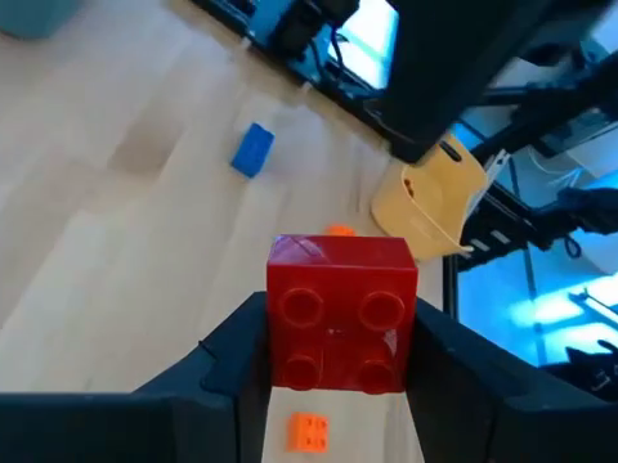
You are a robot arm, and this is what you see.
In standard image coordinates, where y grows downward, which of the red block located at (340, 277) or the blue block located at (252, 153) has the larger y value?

the red block

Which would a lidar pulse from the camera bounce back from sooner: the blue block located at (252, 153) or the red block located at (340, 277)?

the red block

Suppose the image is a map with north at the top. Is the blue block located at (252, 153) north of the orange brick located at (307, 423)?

yes

